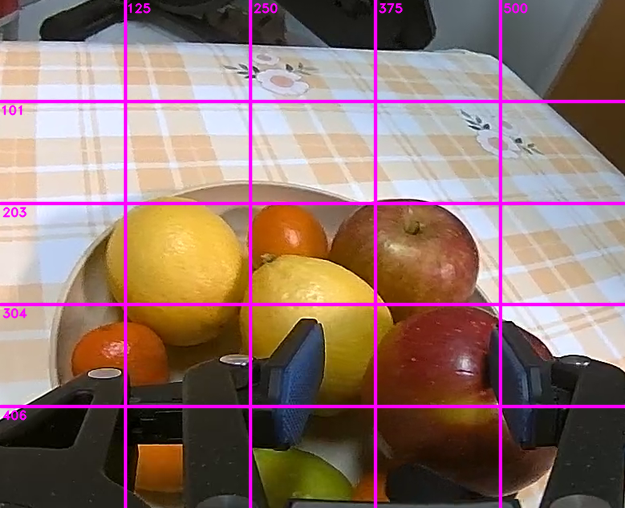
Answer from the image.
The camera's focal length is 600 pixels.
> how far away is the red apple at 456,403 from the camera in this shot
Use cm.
14.6 cm.
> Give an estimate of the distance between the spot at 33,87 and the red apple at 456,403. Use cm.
31.6 cm.
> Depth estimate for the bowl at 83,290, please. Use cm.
22.6 cm.
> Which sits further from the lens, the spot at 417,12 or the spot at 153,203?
The spot at 417,12.
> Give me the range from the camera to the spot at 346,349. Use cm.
20.4 cm.
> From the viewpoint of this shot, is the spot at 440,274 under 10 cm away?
No.
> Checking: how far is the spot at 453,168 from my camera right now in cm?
40.0 cm.
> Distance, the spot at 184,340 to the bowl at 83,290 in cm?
4.6 cm.
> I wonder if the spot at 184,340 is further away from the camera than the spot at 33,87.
No.
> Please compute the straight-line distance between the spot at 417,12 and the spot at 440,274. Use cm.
97.5 cm.
